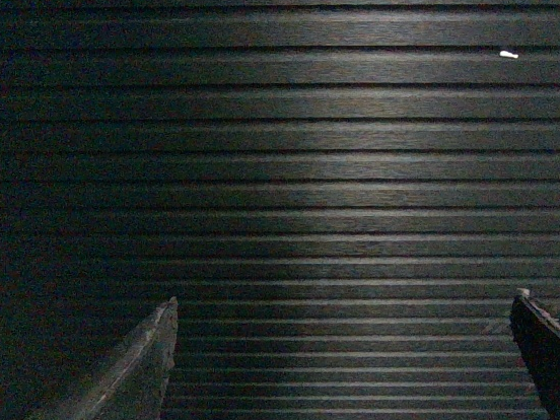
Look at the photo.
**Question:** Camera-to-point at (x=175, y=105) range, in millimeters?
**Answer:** 274 mm

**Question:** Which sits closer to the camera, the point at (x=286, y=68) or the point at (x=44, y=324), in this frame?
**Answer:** the point at (x=286, y=68)

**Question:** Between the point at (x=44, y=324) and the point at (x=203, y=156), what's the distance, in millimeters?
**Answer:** 216 mm

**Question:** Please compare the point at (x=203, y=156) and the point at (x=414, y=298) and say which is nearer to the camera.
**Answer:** the point at (x=203, y=156)

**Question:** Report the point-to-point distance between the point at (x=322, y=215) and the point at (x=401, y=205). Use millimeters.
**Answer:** 59 mm

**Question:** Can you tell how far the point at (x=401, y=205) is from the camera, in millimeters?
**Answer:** 298 mm

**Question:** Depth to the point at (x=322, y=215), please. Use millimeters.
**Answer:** 306 mm

